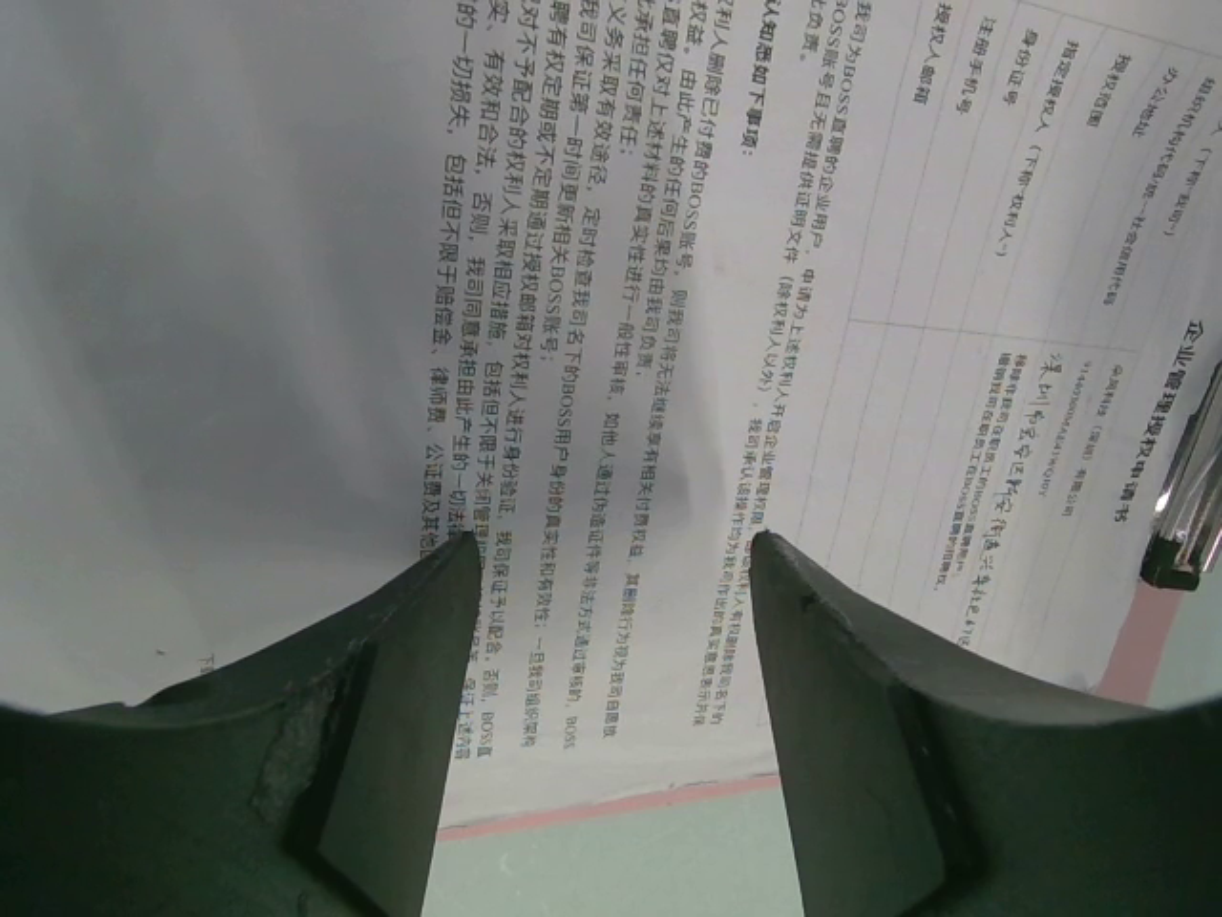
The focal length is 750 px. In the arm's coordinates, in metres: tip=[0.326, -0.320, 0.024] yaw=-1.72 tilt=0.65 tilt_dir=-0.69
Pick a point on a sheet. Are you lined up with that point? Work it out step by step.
Sheet: at (367, 256)
Going straight down, the gripper lands at: (586, 527)
Error right in the image ≈ -0.039 m
Error up in the image ≈ 0.058 m
Image right, in the arm's axes = (cos(yaw), sin(yaw)) = (cos(-1.72), sin(-1.72)) = (-0.149, -0.989)
Image up, in the arm's axes = (-sin(yaw), cos(yaw)) = (0.989, -0.149)
Move = error right · image right + error up · image up = -0.039 · (-0.149, -0.989) + 0.058 · (0.989, -0.149) = (0.063, 0.030) m
Goal = tip + move = (0.326, -0.320) + (0.063, 0.030) = (0.389, -0.290) m
Length of the move = √(0.063² + 0.030²) = 0.070 m
Lined up (within 0.02 m)? 0.070 ≥ 0.02, so no
